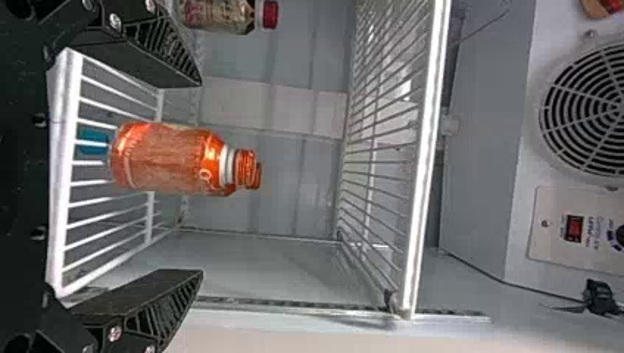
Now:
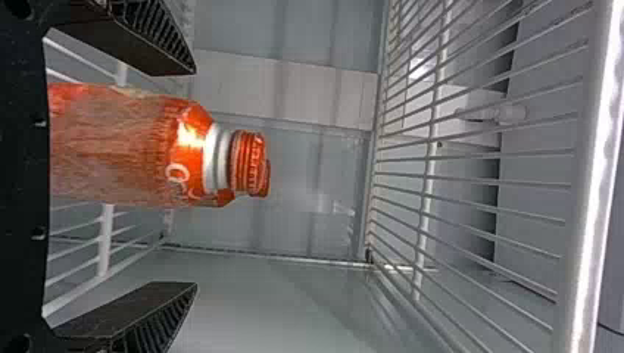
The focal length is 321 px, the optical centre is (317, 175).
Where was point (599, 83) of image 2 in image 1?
[422, 128]
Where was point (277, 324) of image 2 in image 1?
[265, 273]
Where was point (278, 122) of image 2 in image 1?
[269, 132]
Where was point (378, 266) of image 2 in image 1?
[345, 243]
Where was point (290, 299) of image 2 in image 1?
[276, 261]
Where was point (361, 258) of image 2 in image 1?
[334, 237]
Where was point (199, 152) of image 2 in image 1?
[217, 162]
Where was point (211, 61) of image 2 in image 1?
[217, 85]
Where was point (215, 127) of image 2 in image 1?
[225, 147]
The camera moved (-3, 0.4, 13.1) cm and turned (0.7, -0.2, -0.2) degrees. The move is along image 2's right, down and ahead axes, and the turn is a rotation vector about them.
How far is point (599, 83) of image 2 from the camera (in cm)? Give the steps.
Same point in image 1: (422, 128)
Lens distortion: small
Corrected for the turn = (422, 128) rotated by (-0.7, 0.2, 0.2) degrees = (423, 132)
Shift in x = 423 − 599 = -176 px
Pixels from centre = 423 − 317 = 106 px
Depth = (focal length × move right − pixels from centre × move ahead) / shift = (321 × (-3) − 106 × 13.1) / (-176) = (-963 − 1388.6) / (-176) = -2351.6 / (-176) = 13.4 cm
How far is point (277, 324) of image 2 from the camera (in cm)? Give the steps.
Same point in image 1: (265, 273)
Lens distortion: small
Corrected for the turn = (265, 273) rotated by (-0.7, 0.2, 0.2) degrees = (266, 277)
Shift in y = 277 − 324 = -47 px
Pixels from centre = 277 − 175 = 102 px
Depth = (focal length × move down − pixels from centre × move ahead) / shift = (321 × 0.4 − 102 × 13.1) / (-47) = (128.4 − 1336.2) / (-47) = -1207.8 / (-47) = 25.7 cm
